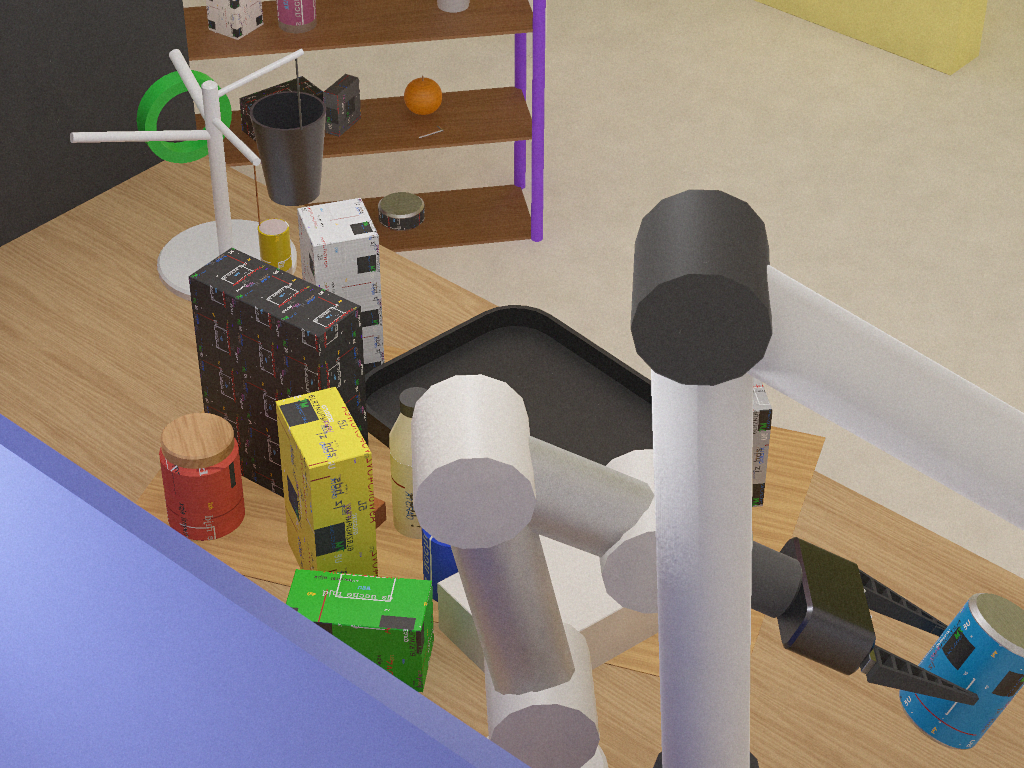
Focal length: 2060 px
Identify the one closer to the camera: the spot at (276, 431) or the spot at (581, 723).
the spot at (581, 723)
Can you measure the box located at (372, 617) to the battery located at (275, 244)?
roughly 0.54 meters
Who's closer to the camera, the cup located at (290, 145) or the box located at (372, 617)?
the box
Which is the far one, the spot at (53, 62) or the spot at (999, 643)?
the spot at (53, 62)
